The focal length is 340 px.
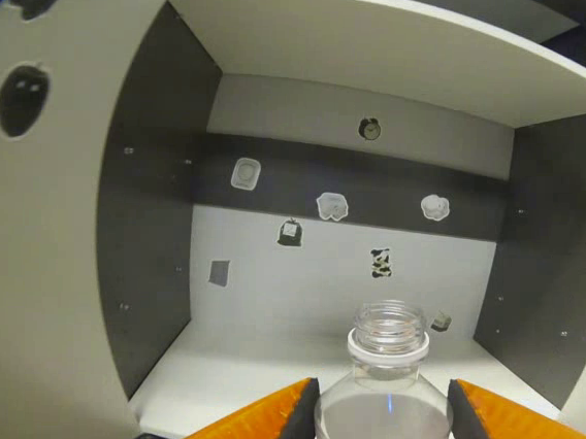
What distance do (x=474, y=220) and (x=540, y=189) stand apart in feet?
0.40

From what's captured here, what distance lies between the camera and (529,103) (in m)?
0.33

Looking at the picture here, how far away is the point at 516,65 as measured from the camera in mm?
245

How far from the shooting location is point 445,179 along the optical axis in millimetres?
450

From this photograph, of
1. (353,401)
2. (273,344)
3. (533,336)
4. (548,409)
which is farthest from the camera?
(273,344)

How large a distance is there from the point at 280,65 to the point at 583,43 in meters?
0.42

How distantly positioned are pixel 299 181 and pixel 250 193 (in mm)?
72

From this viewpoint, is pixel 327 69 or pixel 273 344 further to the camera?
pixel 273 344

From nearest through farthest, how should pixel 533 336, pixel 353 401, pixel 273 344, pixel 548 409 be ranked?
pixel 353 401 → pixel 548 409 → pixel 533 336 → pixel 273 344

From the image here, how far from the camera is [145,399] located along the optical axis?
0.27 metres

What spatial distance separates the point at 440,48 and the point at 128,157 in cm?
31.3

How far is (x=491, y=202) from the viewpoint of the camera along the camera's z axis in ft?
1.48

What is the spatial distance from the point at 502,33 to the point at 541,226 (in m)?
0.30

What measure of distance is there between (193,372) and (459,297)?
0.42 metres

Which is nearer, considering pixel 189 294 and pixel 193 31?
pixel 193 31

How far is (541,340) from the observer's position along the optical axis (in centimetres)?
29.6

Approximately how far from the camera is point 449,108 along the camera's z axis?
0.44m

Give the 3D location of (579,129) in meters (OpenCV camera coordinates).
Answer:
(0.348, -0.143, 0.286)

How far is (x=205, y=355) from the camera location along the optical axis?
1.288 ft

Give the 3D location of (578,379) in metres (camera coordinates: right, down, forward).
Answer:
(0.284, 0.195, 0.207)

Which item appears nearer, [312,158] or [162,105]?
[162,105]

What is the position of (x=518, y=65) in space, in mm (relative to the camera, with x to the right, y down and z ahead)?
(211, -187, 242)

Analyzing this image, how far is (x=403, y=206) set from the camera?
1.497 feet
